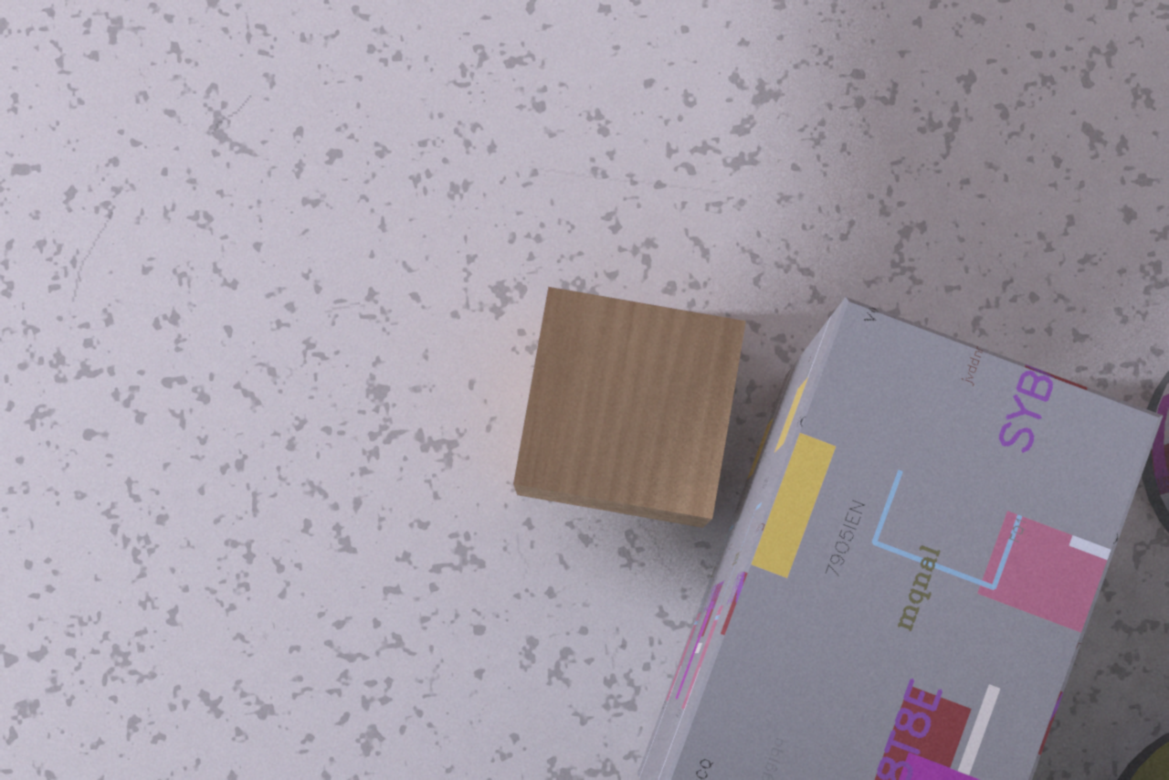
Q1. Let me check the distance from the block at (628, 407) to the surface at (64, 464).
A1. I'd say 14.6 centimeters.

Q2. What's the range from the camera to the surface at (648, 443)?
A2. The camera is 64.6 centimeters from the surface at (648, 443).

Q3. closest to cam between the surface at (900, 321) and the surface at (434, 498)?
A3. The surface at (900, 321) sits closer.

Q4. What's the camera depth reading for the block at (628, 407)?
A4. Its depth is about 64.6 centimeters.

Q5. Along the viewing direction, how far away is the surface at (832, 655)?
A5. Maybe 53.5 centimeters.

